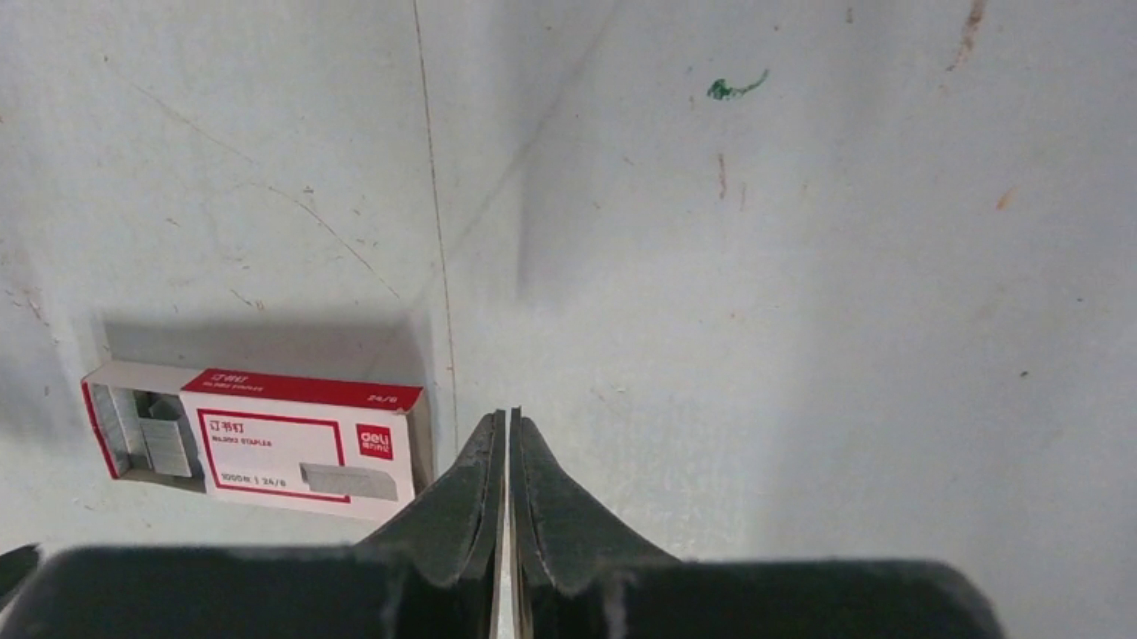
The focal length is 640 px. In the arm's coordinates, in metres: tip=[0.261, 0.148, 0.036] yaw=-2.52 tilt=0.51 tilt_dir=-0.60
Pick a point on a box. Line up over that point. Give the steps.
Box: pixel (263, 439)
Spot straight below the gripper: (525, 379)
Gap right in the picture ≈ -0.071 m
Gap up in the picture ≈ -0.017 m
Picture right, in the arm's axes = (cos(yaw), sin(yaw)) = (cos(-2.52), sin(-2.52)) = (-0.813, -0.582)
Picture up, in the arm's axes = (-sin(yaw), cos(yaw)) = (0.582, -0.813)
Move = gap right * picture right + gap up * picture up = -0.071 * (-0.813, -0.582) + (-0.017) * (0.582, -0.813) = (0.048, 0.055) m
Target = tip + move = (0.261, 0.148) + (0.048, 0.055) = (0.309, 0.203) m
Length of the move = sqrt(0.048^2 + 0.055^2) = 0.073 m
Lined up before moving (within 0.02 m)? 0.073 >= 0.02, so no
